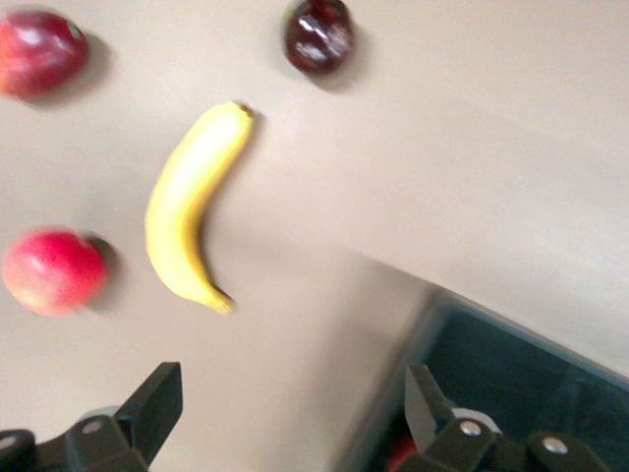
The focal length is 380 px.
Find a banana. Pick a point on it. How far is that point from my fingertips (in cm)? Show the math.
Where the fingertips would meet: pixel (293, 384), depth ≈ 16.4 cm
Banana: pixel (198, 166), depth ≈ 32.8 cm
Ahead = object depth - fingertip depth = 32.8 - 16.4 = 16.4 cm
Right of the fingertips ≈ -9.3 cm
Down from the fingertips ≈ -12.6 cm
Straight-line distance = √(ahead² + right² + down²) = √(16.4² + (-9.3)² + (-12.6)²) = 22.7 cm
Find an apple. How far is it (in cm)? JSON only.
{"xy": [53, 270], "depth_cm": 33.8}
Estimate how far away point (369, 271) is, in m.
0.347
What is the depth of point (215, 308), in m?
0.379
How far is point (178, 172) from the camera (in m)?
0.331
